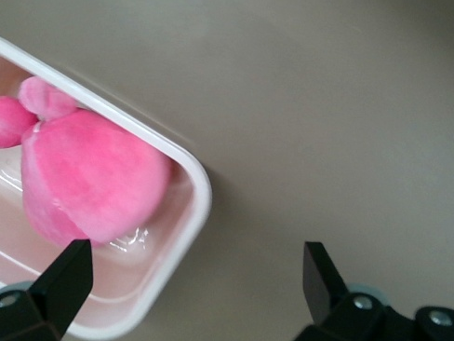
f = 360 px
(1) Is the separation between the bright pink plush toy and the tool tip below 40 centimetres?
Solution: Yes.
